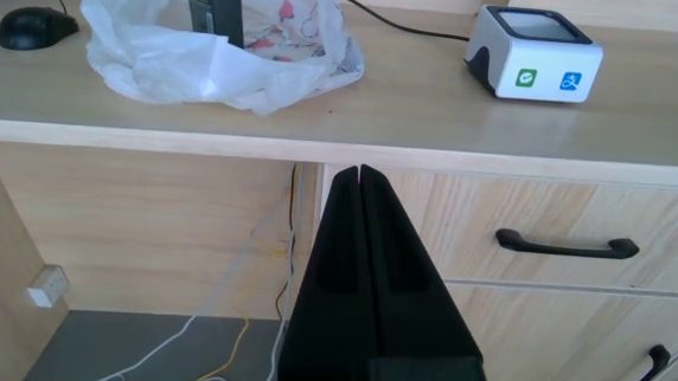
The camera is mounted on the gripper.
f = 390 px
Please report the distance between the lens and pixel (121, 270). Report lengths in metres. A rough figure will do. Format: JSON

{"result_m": 1.08}

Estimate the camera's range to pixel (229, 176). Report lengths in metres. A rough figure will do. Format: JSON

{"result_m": 0.90}

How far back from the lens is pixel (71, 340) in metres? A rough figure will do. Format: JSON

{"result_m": 1.10}

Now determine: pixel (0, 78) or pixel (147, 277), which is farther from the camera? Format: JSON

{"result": "pixel (147, 277)"}

